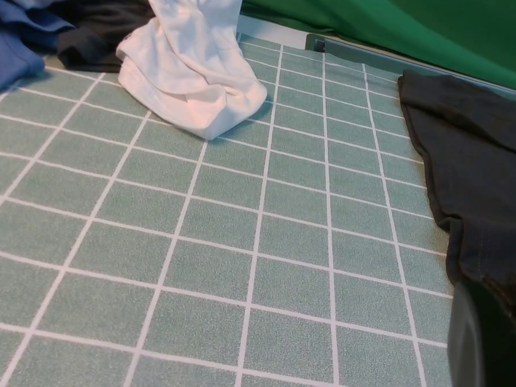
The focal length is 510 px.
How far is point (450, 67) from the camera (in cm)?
64.9
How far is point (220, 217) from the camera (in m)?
0.336
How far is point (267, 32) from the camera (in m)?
0.610
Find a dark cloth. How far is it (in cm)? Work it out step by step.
Position in the image: (110, 9)
Endpoints: (58, 45), (153, 15)
Apparent size = √((153 - 58)² + (45 - 15)²) = 100 px
Physical size ≈ 8.6 cm
Depth = focal length · physical size / apparent size = 510 · 8.6 / 100 = 43.9 cm
